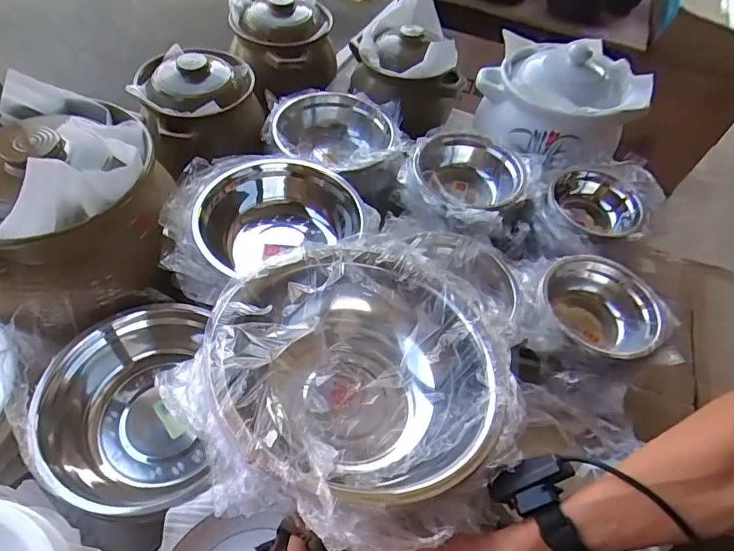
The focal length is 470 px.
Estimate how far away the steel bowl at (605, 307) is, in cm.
68.9
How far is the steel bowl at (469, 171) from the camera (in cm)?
83.4
